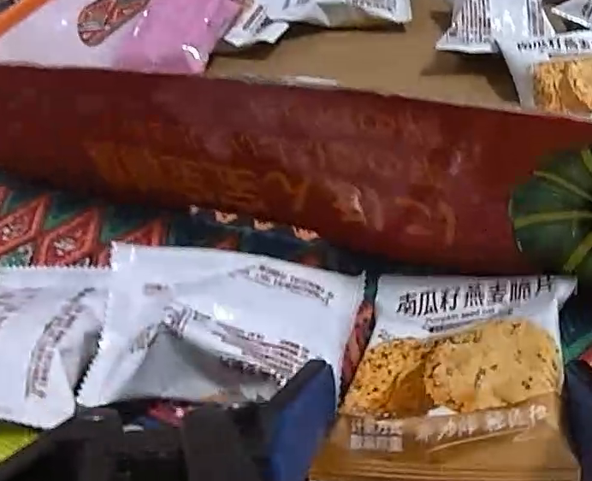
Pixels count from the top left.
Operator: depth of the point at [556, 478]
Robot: Roughly 111 millimeters.
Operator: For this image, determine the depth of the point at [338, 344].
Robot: Roughly 171 millimeters.
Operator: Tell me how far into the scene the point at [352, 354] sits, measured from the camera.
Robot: Roughly 174 millimeters.
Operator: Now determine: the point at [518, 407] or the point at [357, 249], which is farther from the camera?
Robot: The point at [357, 249].
